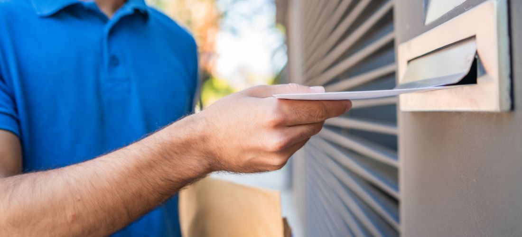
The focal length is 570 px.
How far does the camera sit from the mail slot opening? A rough figure will do. Reply in plain English.
Roughly 630 mm from the viewpoint.
How far does the camera sit from the white envelope? A rough figure will do. Reply in plain English.
Roughly 591 mm from the viewpoint.
How far does the camera sit from point x=134, y=202? A rough figure will do. Reply in plain English.
Roughly 816 mm from the viewpoint.
How far does the camera sit from point x=251, y=130? A rough figure will do. Reply in plain English.
Roughly 737 mm from the viewpoint.
How far does the camera sit from point x=186, y=131? A rough figure will do. Reply in plain English.
Roughly 774 mm from the viewpoint.
How far does the camera sit from point x=305, y=113? A rough figure will do. Reply in plain English.
Roughly 720 mm from the viewpoint.
Using depth, how far is the mail slot opening at x=443, y=67 from the white envelope at x=358, y=94? A rough figure will do. Reply in plain English.
The distance is about 113 mm.
